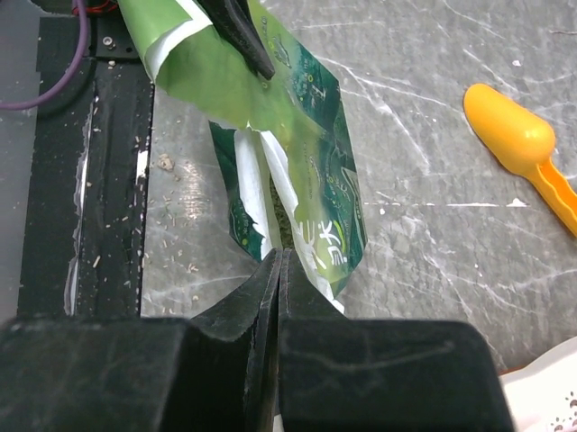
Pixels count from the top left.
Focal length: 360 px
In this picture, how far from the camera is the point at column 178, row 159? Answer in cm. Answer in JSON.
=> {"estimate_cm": 38.4}
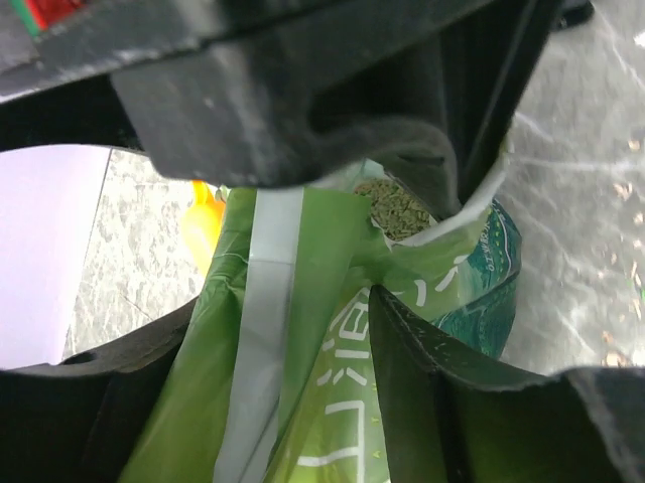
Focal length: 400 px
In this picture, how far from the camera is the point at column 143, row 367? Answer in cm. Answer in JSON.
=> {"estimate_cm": 7.1}
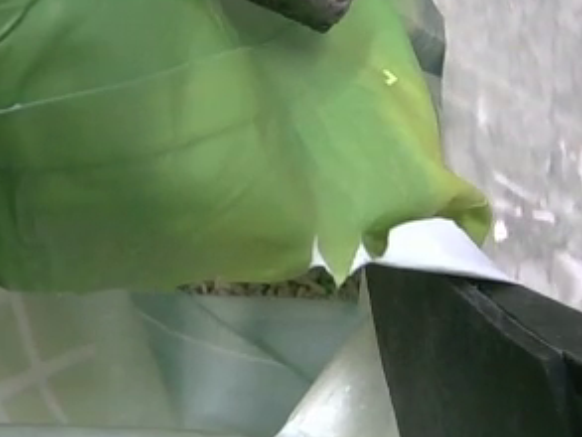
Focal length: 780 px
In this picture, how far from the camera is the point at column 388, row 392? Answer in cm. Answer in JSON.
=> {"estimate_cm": 15.1}
